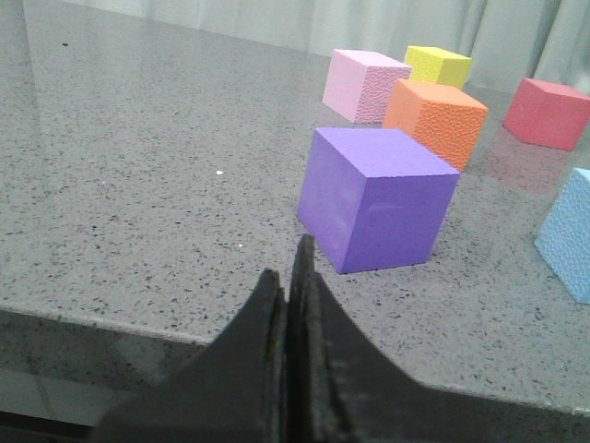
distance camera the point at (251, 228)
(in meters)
0.265
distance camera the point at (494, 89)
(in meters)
0.754
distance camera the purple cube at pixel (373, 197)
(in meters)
0.222
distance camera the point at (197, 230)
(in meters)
0.254
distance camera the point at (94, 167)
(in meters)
0.293
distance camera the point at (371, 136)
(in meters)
0.265
